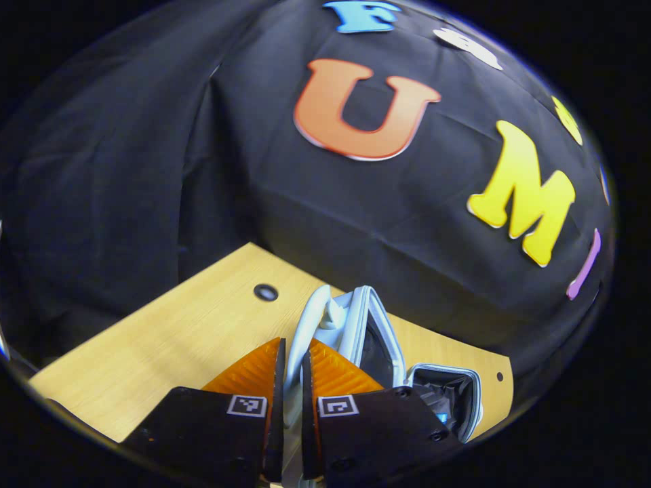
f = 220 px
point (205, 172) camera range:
46 centimeters.
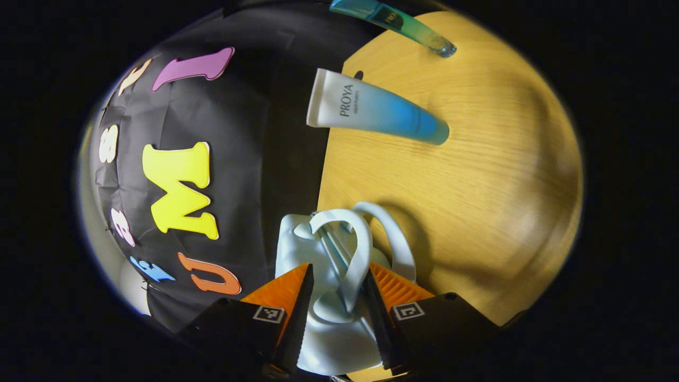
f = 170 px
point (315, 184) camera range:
48 centimeters.
